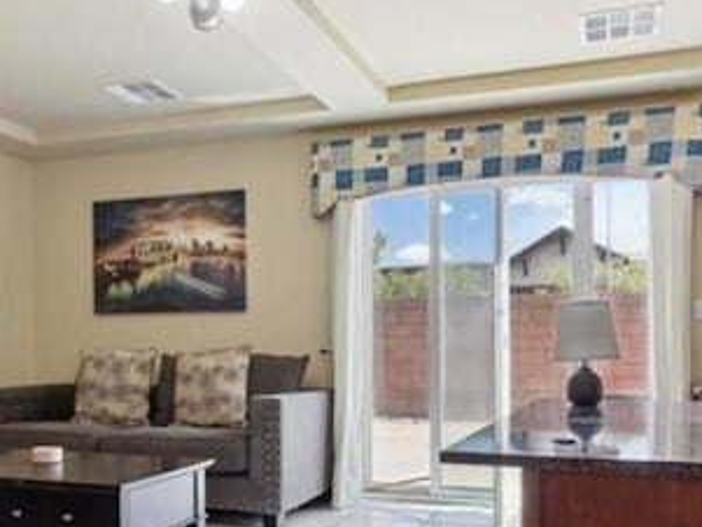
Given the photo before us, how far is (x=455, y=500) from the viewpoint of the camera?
4.48 meters

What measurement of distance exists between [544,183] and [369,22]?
1.53m

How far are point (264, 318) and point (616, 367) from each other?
6.88 ft

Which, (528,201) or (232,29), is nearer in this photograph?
(232,29)

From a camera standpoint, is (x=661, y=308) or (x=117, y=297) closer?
(x=661, y=308)

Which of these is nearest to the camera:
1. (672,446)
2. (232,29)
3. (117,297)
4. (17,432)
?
(672,446)

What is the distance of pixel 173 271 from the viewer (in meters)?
5.14

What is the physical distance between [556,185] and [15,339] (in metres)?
3.67

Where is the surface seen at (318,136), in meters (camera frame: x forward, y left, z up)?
(4.88, 0.20, 0.76)

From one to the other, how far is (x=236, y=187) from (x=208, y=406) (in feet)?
4.75

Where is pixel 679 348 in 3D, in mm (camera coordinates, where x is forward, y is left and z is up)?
(4004, -1656, -436)

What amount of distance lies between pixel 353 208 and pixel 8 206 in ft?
7.96

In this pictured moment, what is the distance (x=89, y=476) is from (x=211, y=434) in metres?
1.18

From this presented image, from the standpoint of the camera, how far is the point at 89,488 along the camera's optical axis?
8.90 feet

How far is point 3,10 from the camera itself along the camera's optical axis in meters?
3.22

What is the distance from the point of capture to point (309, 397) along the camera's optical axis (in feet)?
14.0

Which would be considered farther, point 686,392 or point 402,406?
point 402,406

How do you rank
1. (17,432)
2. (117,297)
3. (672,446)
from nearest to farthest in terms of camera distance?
(672,446)
(17,432)
(117,297)

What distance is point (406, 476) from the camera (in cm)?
463

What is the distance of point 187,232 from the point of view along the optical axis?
16.9 feet

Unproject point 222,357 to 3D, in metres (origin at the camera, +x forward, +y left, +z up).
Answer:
(4.52, 0.74, -0.55)

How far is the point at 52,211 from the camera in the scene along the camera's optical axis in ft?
18.1

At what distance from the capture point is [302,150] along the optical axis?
494cm
